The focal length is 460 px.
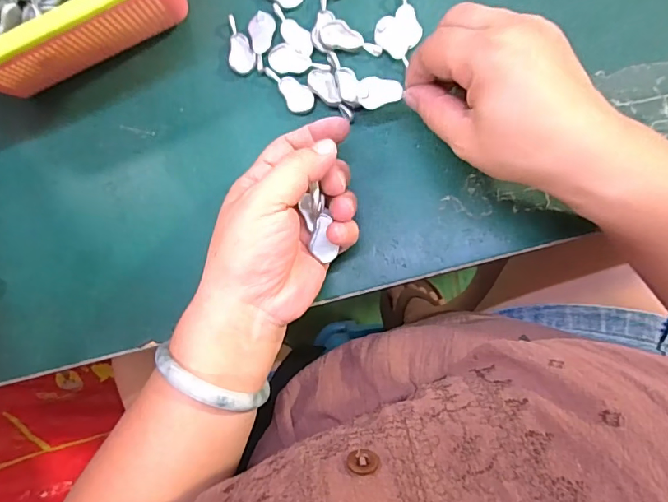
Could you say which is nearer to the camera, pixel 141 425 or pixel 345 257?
pixel 141 425

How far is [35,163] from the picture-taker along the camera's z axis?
1.106 feet

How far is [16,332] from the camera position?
0.315 m

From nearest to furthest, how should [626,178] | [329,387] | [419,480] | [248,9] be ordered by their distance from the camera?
[419,480] < [626,178] < [329,387] < [248,9]

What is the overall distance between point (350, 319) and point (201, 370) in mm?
770

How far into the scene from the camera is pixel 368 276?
0.989ft

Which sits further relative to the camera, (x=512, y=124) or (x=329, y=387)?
(x=329, y=387)

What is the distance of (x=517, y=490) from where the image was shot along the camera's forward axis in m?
0.151

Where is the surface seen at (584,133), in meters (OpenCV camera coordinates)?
(0.116, -0.053, 0.222)

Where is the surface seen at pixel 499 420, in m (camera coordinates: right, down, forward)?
(0.064, 0.066, 0.174)

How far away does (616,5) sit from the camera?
0.312 meters

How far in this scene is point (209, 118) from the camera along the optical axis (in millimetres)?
330

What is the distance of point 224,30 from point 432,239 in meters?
0.207

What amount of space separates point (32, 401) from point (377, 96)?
0.571m

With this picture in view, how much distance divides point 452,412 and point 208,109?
260 millimetres

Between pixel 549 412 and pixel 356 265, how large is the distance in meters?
0.159

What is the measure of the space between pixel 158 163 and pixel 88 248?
79 mm

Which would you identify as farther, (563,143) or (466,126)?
(466,126)

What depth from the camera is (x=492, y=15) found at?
0.809ft

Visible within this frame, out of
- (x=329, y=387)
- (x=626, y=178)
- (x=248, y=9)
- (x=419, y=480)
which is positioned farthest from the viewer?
(x=248, y=9)

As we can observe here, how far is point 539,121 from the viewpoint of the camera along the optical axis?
0.224 meters

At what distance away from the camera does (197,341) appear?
0.238 m

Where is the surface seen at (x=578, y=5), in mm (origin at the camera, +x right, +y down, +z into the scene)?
(156, -155, 314)
